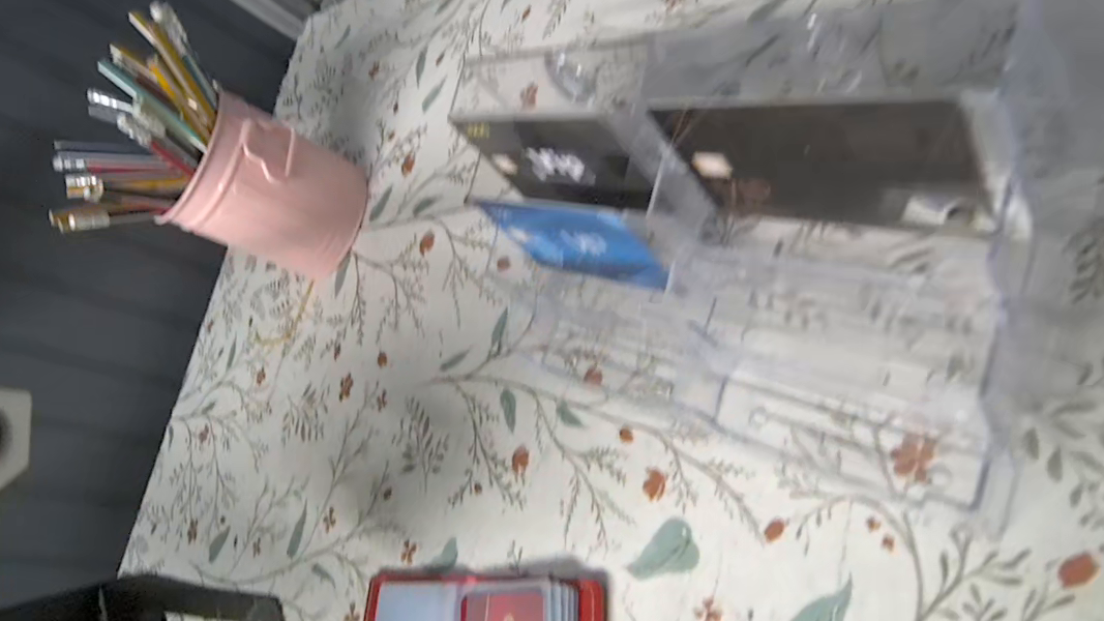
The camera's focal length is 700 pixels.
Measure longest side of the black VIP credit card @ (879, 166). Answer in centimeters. 7.8
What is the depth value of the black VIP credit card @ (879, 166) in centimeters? 16.6
